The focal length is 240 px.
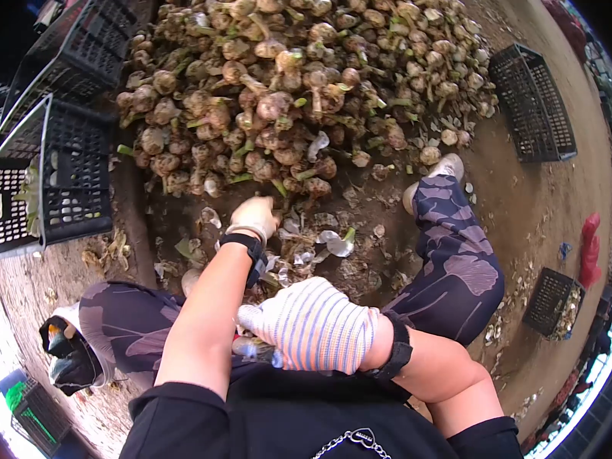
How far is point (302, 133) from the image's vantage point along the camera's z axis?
46.5 cm

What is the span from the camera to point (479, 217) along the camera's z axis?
631 mm

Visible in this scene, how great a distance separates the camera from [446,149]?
0.602 meters

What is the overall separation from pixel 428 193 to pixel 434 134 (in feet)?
0.786

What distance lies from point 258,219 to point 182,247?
0.956 ft

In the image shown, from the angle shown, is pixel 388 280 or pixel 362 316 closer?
pixel 362 316

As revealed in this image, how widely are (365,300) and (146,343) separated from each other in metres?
0.529

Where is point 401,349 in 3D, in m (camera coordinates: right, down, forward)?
(0.084, 0.103, 0.172)

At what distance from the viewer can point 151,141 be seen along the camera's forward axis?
38.8 centimetres

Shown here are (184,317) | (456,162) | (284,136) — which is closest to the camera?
(184,317)

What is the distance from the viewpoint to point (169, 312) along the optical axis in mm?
298

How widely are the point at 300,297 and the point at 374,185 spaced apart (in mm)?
449

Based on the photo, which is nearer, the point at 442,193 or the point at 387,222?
the point at 442,193

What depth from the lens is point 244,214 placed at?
0.397m

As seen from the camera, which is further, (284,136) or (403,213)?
(403,213)

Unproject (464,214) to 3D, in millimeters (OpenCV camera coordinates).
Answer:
(279, -29, 346)

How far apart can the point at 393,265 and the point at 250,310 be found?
0.496 m

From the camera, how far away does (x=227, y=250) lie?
13.15 inches

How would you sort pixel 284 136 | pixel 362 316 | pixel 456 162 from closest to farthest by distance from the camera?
pixel 362 316
pixel 284 136
pixel 456 162

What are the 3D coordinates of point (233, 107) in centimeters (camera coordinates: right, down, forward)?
(-14.9, -25.5, 42.5)

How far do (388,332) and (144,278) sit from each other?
1.789 ft

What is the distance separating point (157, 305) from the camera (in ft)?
0.984

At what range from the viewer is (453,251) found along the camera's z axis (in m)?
0.288
